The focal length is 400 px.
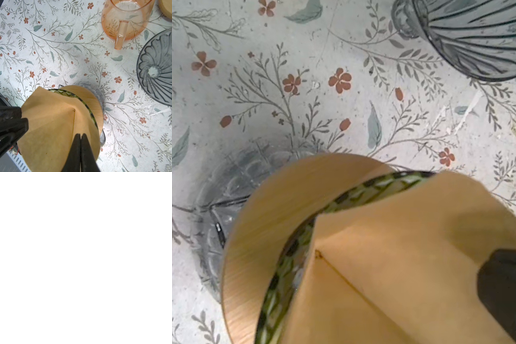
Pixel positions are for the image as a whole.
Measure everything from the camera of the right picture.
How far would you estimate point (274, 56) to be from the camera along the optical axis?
10.32 inches

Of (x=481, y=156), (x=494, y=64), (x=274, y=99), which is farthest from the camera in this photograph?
(x=481, y=156)

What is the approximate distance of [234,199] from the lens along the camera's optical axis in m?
0.258

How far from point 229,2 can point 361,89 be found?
0.347 ft

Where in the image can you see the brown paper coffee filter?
(402, 283)

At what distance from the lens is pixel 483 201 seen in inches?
5.06

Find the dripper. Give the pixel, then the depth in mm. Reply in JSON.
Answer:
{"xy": [248, 233], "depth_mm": 157}

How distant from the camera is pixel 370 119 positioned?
0.294 meters

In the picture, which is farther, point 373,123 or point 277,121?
point 373,123

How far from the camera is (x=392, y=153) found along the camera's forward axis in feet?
0.996

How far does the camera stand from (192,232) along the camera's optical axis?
0.823ft

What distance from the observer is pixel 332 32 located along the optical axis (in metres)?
0.277

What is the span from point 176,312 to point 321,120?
0.148m

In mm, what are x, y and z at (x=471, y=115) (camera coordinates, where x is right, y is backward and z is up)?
(103, -329, 44)

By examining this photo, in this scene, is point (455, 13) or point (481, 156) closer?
point (455, 13)

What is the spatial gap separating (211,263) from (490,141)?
0.236 m

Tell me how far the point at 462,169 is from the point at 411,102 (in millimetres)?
69

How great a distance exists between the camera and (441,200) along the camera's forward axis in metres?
0.132

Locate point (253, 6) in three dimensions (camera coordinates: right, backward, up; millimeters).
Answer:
(-60, -255, 102)
